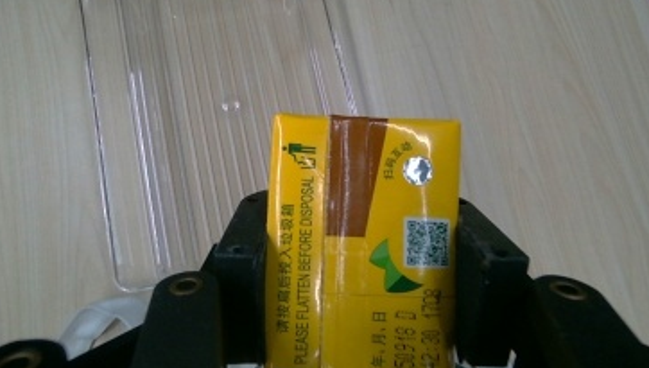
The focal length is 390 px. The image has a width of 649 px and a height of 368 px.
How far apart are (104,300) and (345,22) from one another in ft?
0.948

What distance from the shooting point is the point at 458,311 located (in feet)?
0.256

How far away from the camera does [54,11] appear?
312 mm

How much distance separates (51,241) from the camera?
0.915ft

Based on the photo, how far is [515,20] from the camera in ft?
1.209

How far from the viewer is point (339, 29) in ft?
1.124

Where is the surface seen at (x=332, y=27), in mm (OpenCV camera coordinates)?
(7, -136, 342)

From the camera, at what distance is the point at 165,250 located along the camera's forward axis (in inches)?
11.31

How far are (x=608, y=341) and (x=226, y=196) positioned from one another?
273mm

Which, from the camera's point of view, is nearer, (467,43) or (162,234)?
(162,234)

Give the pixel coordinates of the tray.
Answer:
[131,137]

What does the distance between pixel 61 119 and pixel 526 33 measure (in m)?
0.408

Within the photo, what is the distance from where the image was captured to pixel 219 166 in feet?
1.001

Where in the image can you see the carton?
[363,262]

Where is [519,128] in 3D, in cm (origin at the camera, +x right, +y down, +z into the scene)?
(17.1, -4.9, 34.7)

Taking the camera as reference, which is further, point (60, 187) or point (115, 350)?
point (60, 187)

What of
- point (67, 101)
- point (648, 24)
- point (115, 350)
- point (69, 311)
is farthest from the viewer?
point (648, 24)

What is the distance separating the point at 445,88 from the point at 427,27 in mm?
59

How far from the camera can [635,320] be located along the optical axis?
32.7cm
